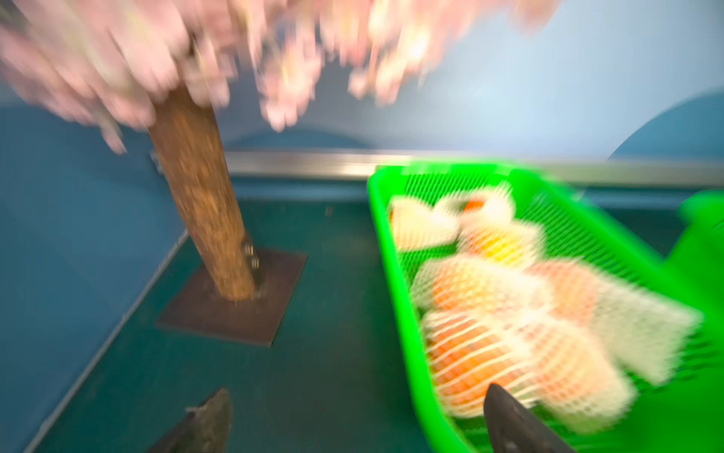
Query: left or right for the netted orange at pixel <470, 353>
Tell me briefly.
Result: Right for the netted orange at pixel <470, 353>.
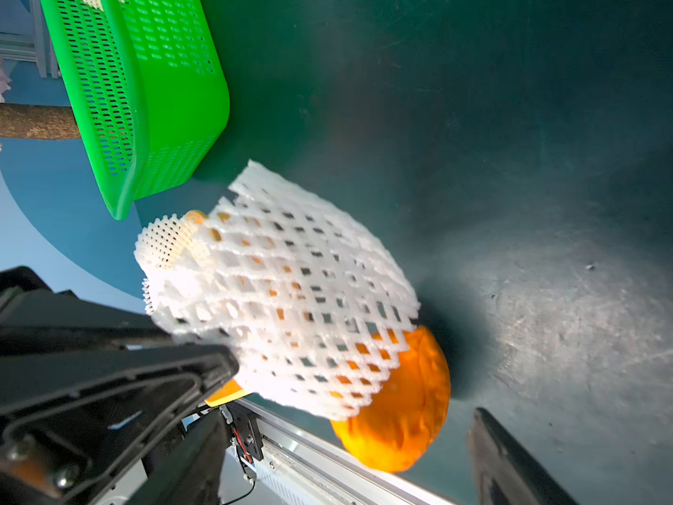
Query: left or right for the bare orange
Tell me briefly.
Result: Right for the bare orange.
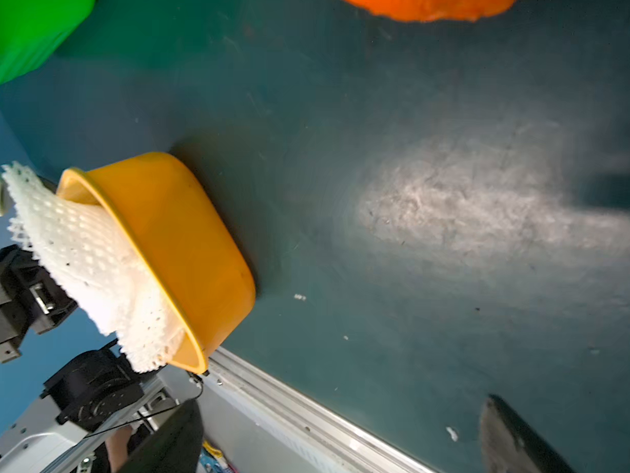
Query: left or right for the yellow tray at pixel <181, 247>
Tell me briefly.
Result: Left for the yellow tray at pixel <181, 247>.
